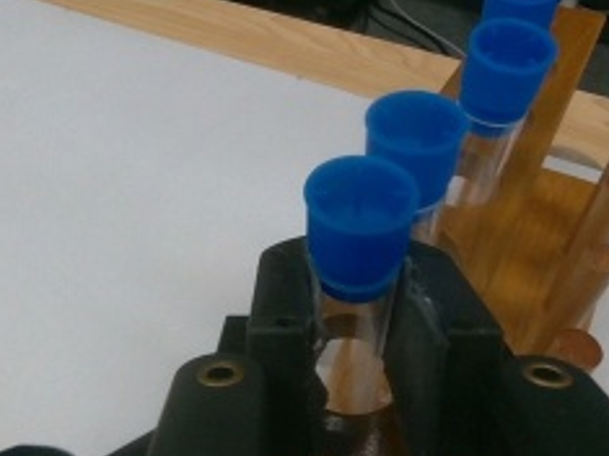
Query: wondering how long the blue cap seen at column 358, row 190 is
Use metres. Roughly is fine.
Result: Approximately 0.02 m.
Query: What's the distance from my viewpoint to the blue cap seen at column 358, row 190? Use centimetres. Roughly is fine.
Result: About 7 cm.
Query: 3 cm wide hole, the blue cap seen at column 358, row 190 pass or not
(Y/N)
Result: Y
